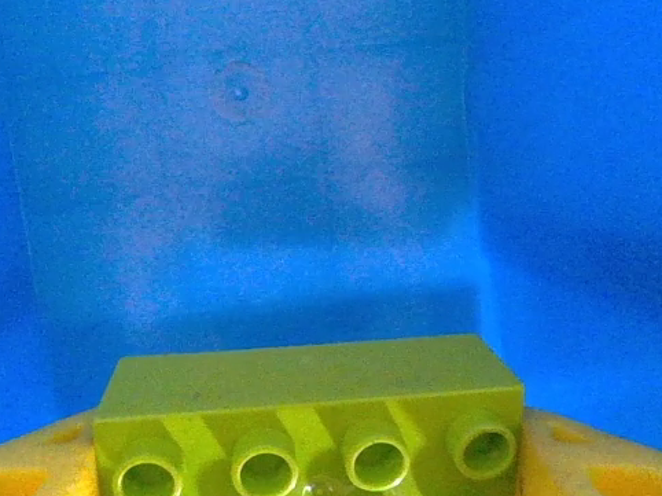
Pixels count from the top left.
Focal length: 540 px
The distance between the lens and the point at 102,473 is 7.5 cm.
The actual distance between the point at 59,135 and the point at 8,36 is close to 2.8 cm.
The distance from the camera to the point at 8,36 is 13.3 cm.
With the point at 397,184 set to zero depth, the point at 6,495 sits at -8.3 cm.
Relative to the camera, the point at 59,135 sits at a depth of 13.7 cm.
